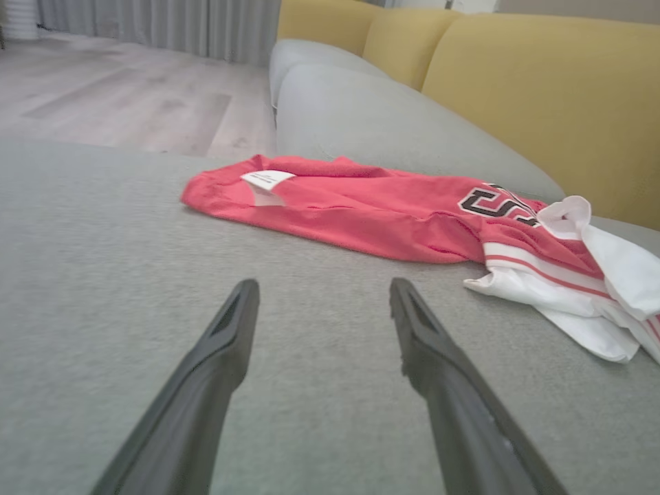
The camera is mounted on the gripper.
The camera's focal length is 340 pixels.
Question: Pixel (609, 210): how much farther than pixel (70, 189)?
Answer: 42.5 centimeters

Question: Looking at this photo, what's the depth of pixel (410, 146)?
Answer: 63.9 centimeters

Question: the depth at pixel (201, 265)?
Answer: 20.5 centimeters

